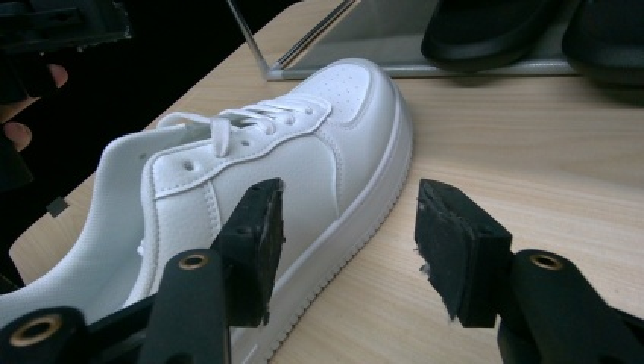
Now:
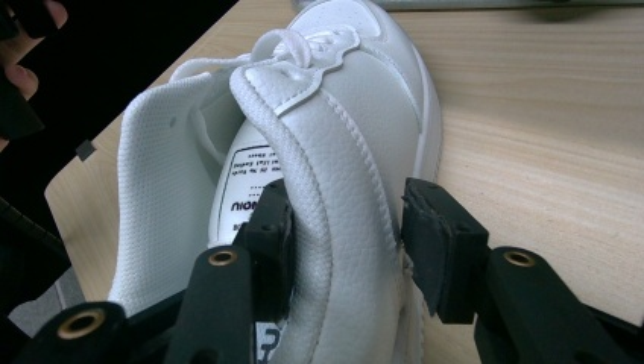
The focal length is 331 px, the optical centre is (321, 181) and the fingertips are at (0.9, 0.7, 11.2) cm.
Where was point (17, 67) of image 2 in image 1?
[15, 124]
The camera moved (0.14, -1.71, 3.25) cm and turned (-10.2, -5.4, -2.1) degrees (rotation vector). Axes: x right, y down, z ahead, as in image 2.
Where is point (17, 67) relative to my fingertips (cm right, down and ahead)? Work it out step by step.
Same point in image 1: (15, 124)
Lens distortion: small
With the camera's turn undone = (15, 124) rotated by (10.2, 5.4, 2.1) degrees = (59, 57)
Shift in x = 59 - 17 = 42 px
Pixels from centre = 59 - 321 = -262 px
Depth = (focal length * move right - pixels from centre * move ahead) / shift = (331 * 0.14 - (-262) * 3.25) / 42 = (46.34 - (-851.5)) / 42 = 897.84 / 42 = 21.4 cm
Right of the camera = (x - centre x) * depth / focal length = (17 - 321) * 21.4 / 331 = -19.7 cm
Down from the camera = (y - centre y) * depth / focal length = (67 - 181) * 21.4 / 331 = -7.4 cm
Offset = (right, down, depth) - fingertips = (-19.7, -7.4, 21.4) - (0.9, 0.7, 11.2) = (-20.6, -8.1, 10.2) cm
Between the fingers? no
